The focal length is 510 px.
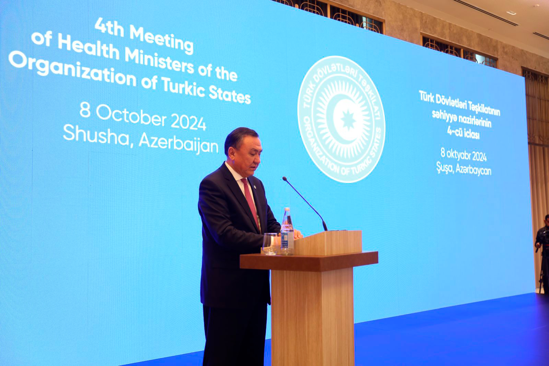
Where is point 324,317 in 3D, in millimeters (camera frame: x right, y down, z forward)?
(213, 571, 2174)

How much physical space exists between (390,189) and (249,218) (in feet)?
12.0

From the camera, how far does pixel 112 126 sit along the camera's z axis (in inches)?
150

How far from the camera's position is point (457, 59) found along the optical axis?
7055 mm

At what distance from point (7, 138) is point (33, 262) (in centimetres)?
83

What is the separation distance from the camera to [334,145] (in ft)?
17.5

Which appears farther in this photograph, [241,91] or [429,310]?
[429,310]

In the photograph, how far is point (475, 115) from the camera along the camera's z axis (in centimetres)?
720

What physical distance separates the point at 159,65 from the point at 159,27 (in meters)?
0.31

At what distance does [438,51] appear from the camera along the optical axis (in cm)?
665

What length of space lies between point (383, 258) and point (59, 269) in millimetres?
3502

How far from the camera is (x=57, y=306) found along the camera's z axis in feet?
11.4

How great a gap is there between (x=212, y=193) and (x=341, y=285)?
74 cm

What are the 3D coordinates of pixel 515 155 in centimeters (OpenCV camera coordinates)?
(367, -43, 781)

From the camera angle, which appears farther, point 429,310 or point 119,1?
point 429,310

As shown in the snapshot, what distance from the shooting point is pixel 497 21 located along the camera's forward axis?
30.5 ft

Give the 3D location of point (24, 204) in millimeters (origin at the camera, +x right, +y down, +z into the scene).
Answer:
(-1656, 144, 3395)

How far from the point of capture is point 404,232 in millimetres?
6008

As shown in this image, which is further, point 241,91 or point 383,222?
point 383,222

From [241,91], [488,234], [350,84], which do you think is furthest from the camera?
[488,234]

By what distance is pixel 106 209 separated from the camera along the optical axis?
3.76m

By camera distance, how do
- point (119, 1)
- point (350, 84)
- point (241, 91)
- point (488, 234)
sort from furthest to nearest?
point (488, 234) → point (350, 84) → point (241, 91) → point (119, 1)

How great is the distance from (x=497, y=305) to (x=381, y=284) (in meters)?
1.85
